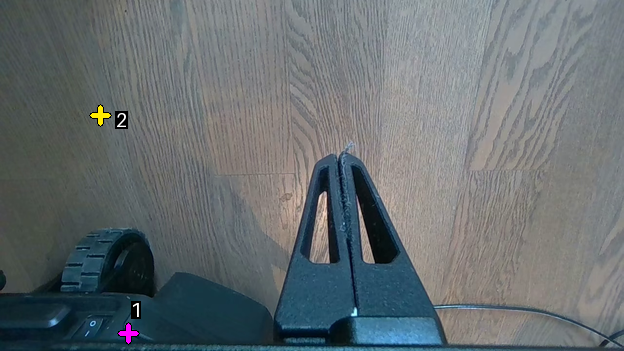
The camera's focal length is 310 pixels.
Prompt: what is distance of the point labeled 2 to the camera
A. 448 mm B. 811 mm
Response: A

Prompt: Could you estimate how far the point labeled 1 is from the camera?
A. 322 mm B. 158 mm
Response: A

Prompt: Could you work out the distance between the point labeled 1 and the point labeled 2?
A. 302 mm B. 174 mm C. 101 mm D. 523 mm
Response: A

